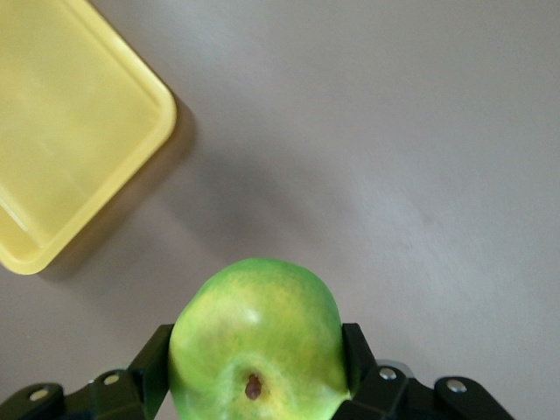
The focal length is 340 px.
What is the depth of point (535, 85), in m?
0.303
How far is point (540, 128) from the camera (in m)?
0.305
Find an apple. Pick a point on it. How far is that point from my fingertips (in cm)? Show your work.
Where the fingertips would meet: pixel (259, 334), depth ≈ 16.4 cm
Apple: pixel (257, 350), depth ≈ 12.4 cm
Forward = object depth − fingertip depth = 12.4 − 16.4 = -4.0 cm
Right of the fingertips ≈ 0.2 cm
Down from the fingertips ≈ -0.9 cm
Straight-line distance = √(forward² + right² + down²) = √((-4.0)² + 0.2² + (-0.9)²) = 4.1 cm
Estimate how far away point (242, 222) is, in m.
0.353
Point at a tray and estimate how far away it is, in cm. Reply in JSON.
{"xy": [86, 111], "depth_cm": 36.6}
